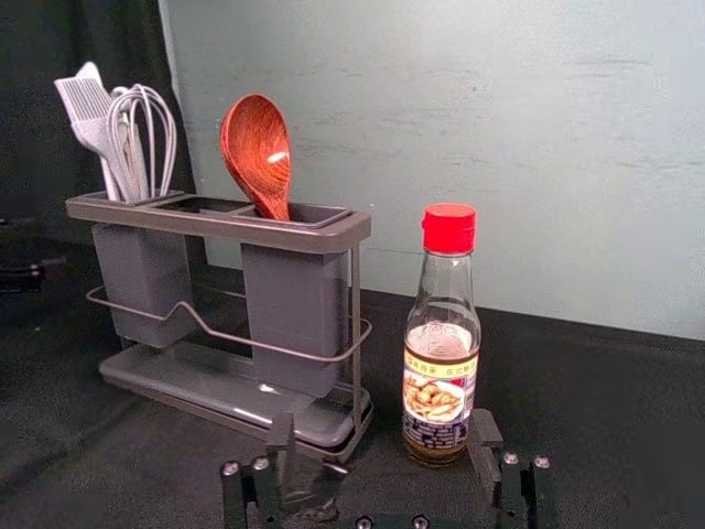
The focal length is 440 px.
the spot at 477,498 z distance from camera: 26.5 centimeters
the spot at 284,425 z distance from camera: 14.6 centimeters
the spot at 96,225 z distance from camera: 33.2 centimeters
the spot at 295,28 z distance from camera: 78.7 centimeters
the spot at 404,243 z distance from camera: 84.8 centimeters
